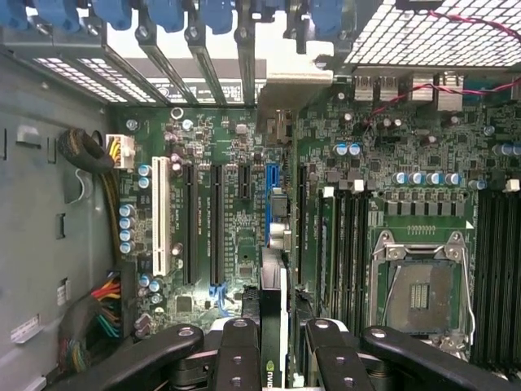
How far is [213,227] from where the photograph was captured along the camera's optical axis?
24.3 centimetres

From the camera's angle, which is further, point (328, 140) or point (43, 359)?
point (328, 140)

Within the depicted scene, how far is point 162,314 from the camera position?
0.247 meters

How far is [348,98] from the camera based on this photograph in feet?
0.771

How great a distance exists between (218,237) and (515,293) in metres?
0.236

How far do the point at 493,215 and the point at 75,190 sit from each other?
0.298 m

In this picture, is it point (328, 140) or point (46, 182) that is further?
point (328, 140)

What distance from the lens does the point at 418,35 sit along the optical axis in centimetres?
16.1

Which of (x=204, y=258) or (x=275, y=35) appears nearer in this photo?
(x=275, y=35)

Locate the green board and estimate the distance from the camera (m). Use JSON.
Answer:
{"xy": [229, 146], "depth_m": 0.241}

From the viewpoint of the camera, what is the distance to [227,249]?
245mm

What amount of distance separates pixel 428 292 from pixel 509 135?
137mm

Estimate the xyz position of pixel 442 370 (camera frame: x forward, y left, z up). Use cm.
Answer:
(8.2, -4.7, -4.4)

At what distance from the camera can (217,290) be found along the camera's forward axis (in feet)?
0.784

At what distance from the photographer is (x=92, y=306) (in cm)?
19.2

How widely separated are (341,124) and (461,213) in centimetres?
11.3

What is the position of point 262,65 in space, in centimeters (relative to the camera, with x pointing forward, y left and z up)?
(15.7, -0.1, 6.6)

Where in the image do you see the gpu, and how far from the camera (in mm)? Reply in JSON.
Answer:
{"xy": [272, 310], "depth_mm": 129}

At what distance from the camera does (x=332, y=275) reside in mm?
245
